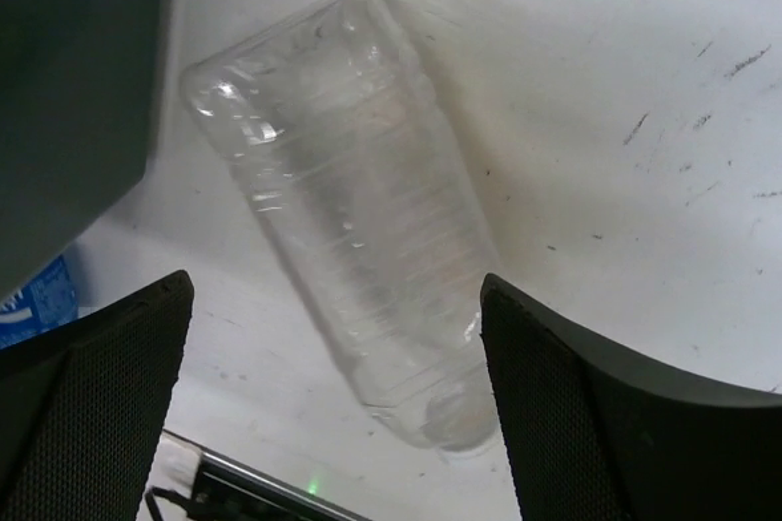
the blue label near (32, 302) lateral position vs fingertips: Left by 19.7 centimeters.
forward gap from the gripper tips along the tool axis to the blue label near (32, 302): 8.3 centimeters.
